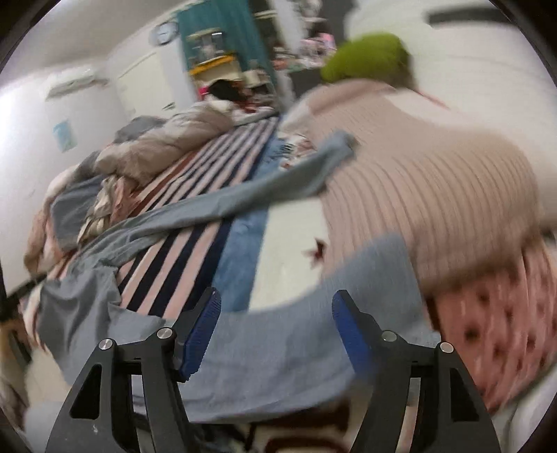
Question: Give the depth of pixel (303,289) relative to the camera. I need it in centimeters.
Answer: 23.5 cm

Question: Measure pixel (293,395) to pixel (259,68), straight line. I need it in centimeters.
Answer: 300.7 cm

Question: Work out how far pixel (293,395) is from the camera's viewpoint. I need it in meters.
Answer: 0.142 m

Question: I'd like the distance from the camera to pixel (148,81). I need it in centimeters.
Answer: 223.7 cm

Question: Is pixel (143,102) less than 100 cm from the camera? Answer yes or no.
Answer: no

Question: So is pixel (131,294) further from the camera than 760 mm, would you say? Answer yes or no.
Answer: no

